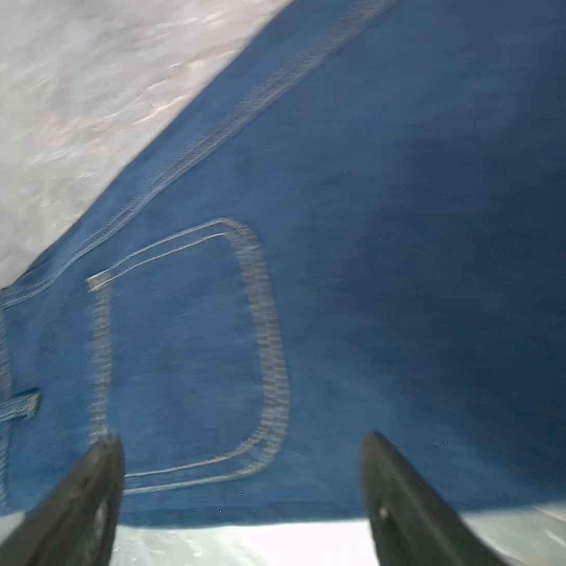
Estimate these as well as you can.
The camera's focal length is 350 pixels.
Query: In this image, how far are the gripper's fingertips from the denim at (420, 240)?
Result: 116 mm.
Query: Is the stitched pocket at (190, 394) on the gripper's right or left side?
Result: Left.
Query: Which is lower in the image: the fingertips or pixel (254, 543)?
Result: Pixel (254, 543).
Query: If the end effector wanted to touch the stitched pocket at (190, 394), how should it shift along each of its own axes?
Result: Left 31 mm, then down 67 mm, then forward 81 mm.
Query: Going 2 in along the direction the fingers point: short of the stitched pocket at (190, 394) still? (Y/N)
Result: Y.
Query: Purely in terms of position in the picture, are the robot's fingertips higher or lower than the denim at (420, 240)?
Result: Lower.
